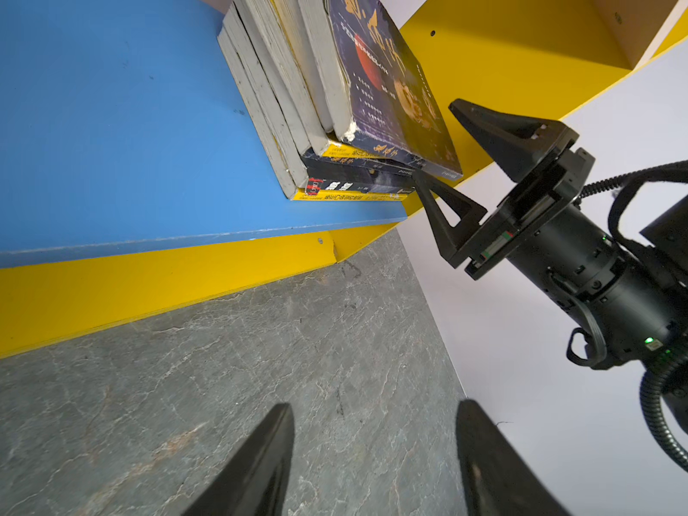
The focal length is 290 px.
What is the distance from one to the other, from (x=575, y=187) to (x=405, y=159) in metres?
0.12

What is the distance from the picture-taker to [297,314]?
0.38m

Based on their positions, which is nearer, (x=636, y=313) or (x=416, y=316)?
(x=636, y=313)

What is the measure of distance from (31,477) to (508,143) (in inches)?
13.42

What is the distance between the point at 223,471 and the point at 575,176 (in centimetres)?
20.9

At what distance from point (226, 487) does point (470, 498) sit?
67 mm

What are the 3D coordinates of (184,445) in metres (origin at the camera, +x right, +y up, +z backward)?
(-0.124, -0.139, -0.244)

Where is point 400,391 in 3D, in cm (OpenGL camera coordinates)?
(9.3, -19.8, -45.8)

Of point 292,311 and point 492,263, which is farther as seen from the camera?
point 292,311

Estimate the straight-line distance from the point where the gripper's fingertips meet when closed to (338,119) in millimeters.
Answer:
152

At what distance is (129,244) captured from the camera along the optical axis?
0.14 m

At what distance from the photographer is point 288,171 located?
221mm

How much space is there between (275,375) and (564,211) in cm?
29.9

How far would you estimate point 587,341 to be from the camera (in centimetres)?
18.9

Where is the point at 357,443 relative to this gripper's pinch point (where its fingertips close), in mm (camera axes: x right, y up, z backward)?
(10, -163, -263)

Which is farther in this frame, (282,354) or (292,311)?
(292,311)

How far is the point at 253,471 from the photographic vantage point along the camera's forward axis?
2.67 inches

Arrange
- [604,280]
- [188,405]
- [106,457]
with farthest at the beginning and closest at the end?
[188,405], [106,457], [604,280]

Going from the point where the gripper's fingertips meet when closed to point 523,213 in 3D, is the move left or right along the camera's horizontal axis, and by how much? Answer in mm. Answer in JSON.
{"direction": "right", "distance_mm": 111}

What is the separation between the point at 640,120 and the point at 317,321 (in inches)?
25.57

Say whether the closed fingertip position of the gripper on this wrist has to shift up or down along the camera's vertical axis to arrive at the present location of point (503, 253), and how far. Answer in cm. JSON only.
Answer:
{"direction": "up", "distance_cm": 5.3}

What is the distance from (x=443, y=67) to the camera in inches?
13.09

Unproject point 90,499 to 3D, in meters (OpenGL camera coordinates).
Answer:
(-0.159, -0.142, -0.201)

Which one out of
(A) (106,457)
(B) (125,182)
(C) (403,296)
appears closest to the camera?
(B) (125,182)

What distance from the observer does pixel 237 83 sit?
9.38 inches

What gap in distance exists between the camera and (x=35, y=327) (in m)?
0.21

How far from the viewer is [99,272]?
0.24m
